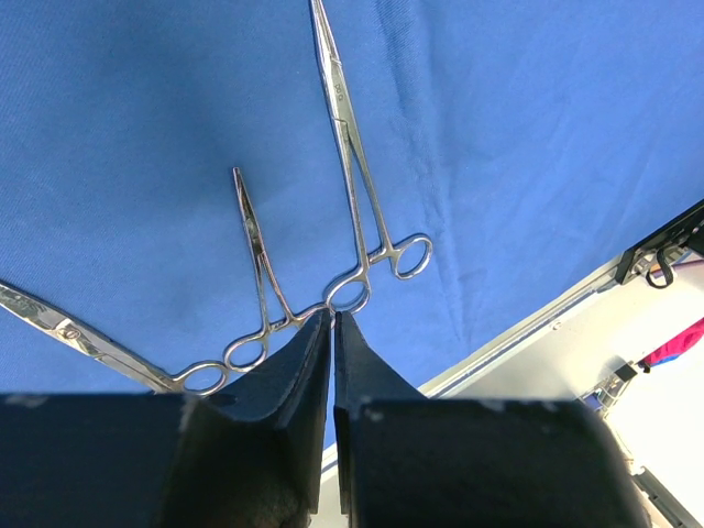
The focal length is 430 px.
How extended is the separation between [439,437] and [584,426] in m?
0.011

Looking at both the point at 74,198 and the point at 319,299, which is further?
the point at 319,299

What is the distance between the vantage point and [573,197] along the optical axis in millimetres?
285

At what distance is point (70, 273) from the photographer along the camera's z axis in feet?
0.503

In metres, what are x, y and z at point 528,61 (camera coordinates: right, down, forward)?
(0.078, -0.090, 0.186)

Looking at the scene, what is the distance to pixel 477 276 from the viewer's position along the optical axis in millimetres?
296

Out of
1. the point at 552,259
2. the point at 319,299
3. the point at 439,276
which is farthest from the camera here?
the point at 552,259

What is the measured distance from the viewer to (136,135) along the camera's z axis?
133 millimetres

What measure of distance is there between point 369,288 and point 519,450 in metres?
0.212

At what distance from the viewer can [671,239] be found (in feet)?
1.416

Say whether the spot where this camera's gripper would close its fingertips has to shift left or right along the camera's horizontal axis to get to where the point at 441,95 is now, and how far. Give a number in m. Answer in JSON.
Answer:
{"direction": "right", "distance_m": 0.043}

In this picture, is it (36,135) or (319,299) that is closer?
(36,135)

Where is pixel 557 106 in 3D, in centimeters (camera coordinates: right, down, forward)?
(10.4, -8.2, 21.5)

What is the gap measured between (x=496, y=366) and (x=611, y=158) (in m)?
0.250

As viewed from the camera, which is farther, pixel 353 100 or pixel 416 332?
pixel 416 332

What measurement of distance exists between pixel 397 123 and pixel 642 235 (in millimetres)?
330

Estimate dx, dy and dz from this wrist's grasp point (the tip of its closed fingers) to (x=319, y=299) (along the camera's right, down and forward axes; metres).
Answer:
(-0.011, -0.001, 0.082)

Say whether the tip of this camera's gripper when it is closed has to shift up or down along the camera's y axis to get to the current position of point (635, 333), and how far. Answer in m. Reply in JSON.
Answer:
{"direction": "down", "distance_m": 0.086}

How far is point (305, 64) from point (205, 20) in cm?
3.4

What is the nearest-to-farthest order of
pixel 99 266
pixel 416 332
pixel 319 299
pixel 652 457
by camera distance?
pixel 99 266 → pixel 319 299 → pixel 416 332 → pixel 652 457

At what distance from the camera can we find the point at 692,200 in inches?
15.37

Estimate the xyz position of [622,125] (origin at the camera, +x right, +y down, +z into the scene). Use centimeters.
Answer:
(16.2, -8.5, 25.4)

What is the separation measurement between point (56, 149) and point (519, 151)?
203 mm

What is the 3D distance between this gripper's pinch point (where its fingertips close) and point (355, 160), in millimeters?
70

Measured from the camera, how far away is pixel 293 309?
0.745 ft

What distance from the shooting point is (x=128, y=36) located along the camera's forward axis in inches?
4.51

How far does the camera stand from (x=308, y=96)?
0.495 feet
